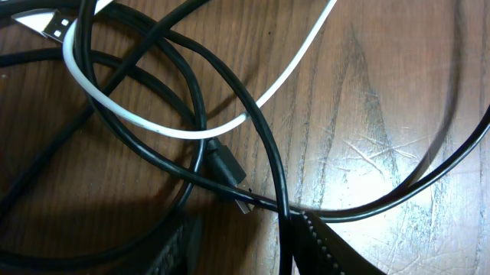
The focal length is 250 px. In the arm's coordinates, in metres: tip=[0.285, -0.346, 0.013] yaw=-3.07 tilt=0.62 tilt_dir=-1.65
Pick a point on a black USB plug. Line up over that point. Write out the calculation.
Black USB plug: at (230, 175)
Where the gripper would land: (239, 217)
Gap right in the image ~ -0.005 m
Gap up in the image ~ 0.019 m
Image right, in the arm's axes = (cos(yaw), sin(yaw)) = (cos(-3.07), sin(-3.07)) = (-0.997, -0.072)
Image up, in the arm's axes = (-sin(yaw), cos(yaw)) = (0.072, -0.997)
Move = gap right * image right + gap up * image up = -0.005 * (-0.997, -0.072) + 0.019 * (0.072, -0.997) = (0.006, -0.019) m
Goal = tip + move = (0.285, -0.346) + (0.006, -0.019) = (0.291, -0.365) m
Distance to move = sqrt(0.006**2 + (-0.019)**2) = 0.01992 m
Lined up before the move (within 0.02 m)? 0.01992 < 0.02, so yes
